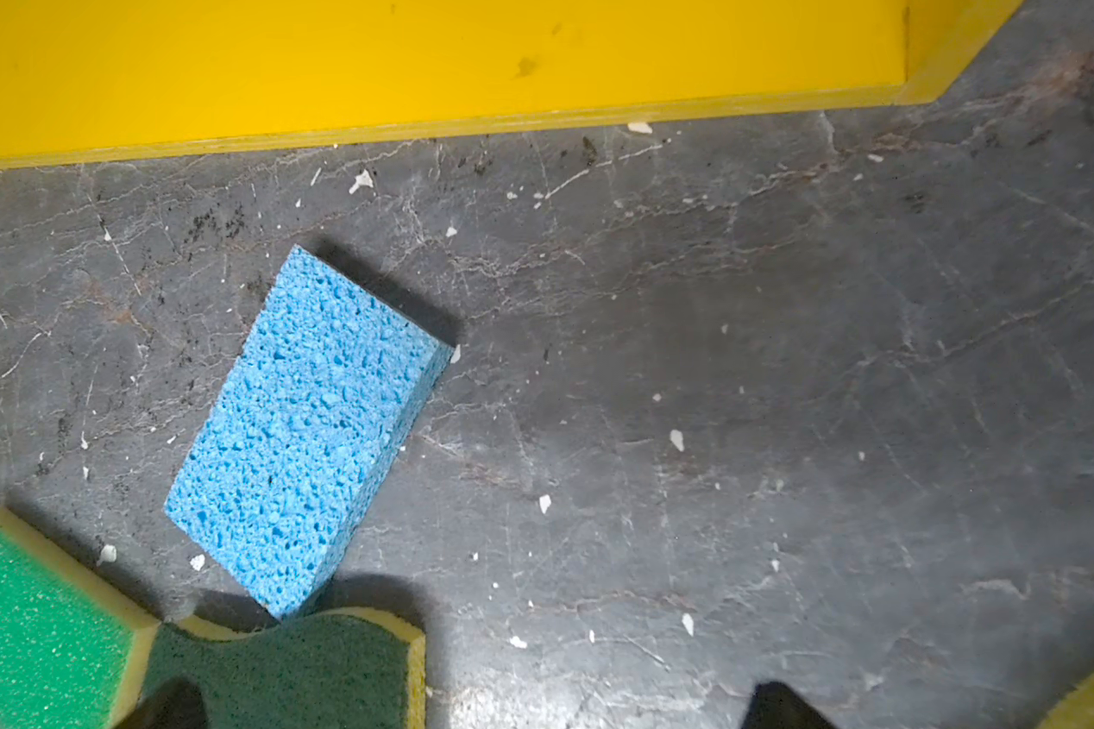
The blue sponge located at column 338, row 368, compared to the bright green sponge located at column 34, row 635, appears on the right side in the image.
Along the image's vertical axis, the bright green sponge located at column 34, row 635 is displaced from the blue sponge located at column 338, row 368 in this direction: down.
